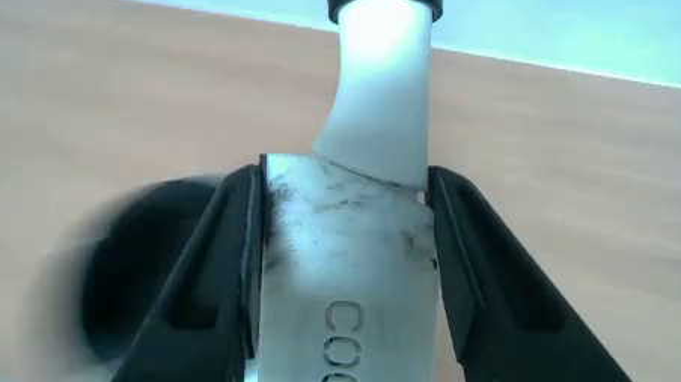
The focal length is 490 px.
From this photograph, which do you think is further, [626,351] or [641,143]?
[641,143]

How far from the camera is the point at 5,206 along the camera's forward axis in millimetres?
595

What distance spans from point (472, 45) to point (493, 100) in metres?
0.081

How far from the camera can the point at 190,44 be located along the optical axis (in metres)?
0.769

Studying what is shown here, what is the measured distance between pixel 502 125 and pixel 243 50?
398mm

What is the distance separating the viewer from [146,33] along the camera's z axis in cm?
79.1

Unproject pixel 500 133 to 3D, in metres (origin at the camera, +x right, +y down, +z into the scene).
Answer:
(0.195, -0.071, 0.613)

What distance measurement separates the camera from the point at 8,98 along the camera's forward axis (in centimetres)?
74.6

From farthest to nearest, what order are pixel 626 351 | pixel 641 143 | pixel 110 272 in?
pixel 641 143 > pixel 626 351 > pixel 110 272

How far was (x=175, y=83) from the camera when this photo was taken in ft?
2.401

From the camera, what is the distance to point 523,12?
602 millimetres

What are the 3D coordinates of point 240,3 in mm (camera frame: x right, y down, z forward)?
(-158, -293, 756)

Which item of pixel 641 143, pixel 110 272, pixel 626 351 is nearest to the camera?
pixel 110 272

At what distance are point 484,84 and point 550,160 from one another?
0.135 meters

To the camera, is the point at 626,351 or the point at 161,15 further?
the point at 161,15

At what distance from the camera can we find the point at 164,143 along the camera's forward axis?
647 millimetres

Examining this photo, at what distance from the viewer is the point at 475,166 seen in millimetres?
577

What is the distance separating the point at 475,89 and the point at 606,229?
0.237 metres

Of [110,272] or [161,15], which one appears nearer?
[110,272]

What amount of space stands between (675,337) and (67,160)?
28.13 inches

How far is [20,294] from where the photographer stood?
1.669 feet

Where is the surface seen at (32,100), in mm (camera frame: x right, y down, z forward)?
(-486, -144, 738)

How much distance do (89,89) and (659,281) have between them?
782 mm
